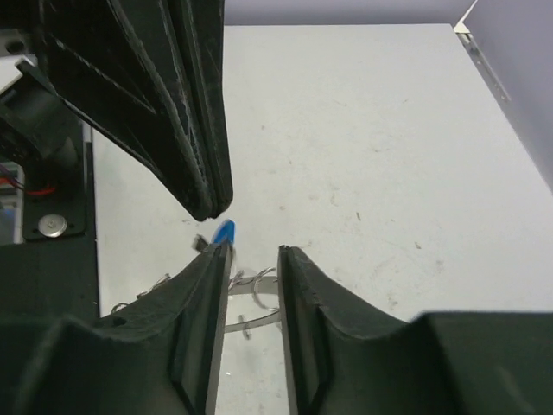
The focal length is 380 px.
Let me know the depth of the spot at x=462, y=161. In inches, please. Roughly 24.6 inches
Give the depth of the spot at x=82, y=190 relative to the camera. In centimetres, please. Roughly 45.6 centimetres
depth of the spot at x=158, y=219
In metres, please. Roughly 0.470 metres
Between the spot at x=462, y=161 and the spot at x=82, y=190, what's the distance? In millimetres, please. Roughly 575 millimetres
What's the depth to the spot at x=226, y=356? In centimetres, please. Roughly 41.3 centimetres
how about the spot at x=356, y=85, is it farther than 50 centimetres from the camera Yes
